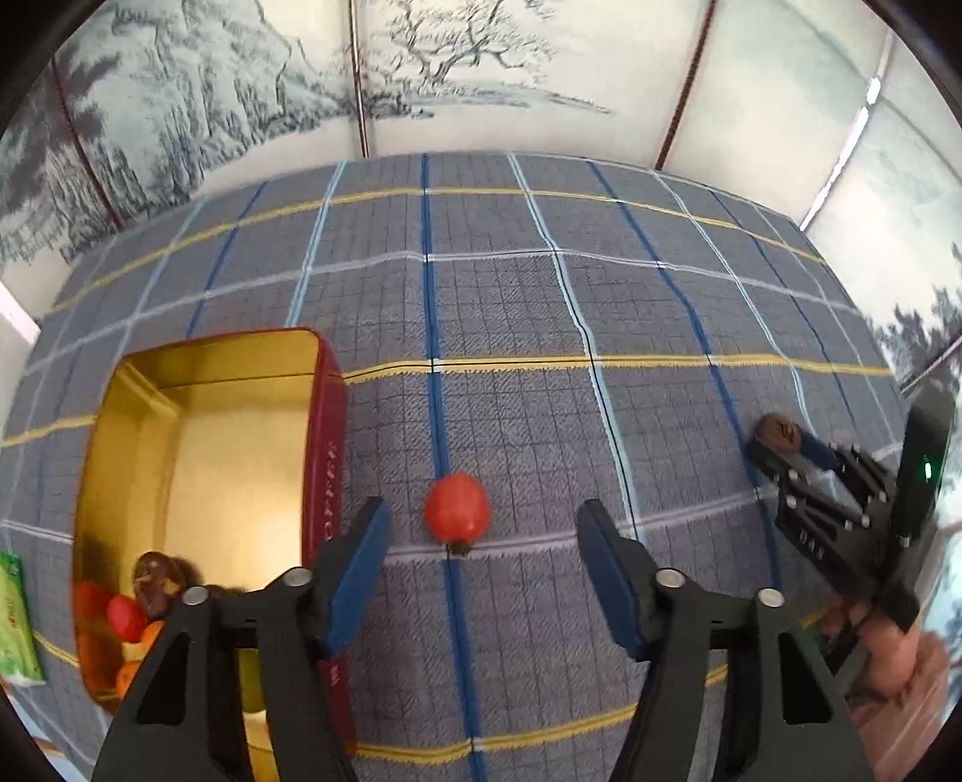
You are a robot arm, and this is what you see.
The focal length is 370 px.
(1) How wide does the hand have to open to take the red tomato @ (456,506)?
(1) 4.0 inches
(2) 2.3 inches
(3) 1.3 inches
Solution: 3
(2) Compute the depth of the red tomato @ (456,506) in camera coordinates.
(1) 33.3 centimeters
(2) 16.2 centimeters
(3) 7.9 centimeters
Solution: 2
